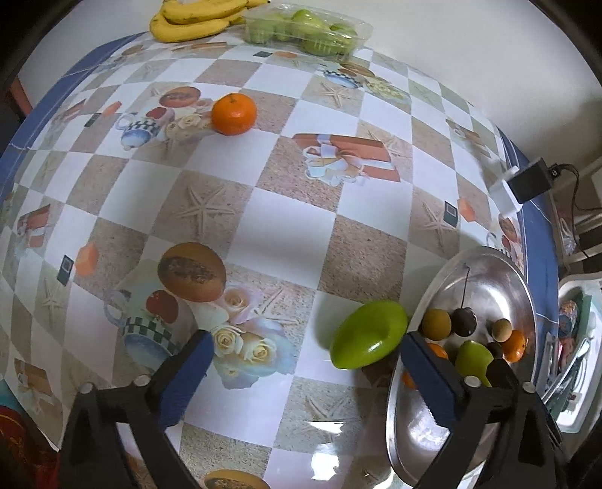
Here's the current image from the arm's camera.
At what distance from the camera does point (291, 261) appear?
About 16.2 cm.
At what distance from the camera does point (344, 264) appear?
About 16.9 cm.
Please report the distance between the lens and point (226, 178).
About 16.7 cm.
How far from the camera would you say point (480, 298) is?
About 18.5 cm.
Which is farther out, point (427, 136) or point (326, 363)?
Point (427, 136).
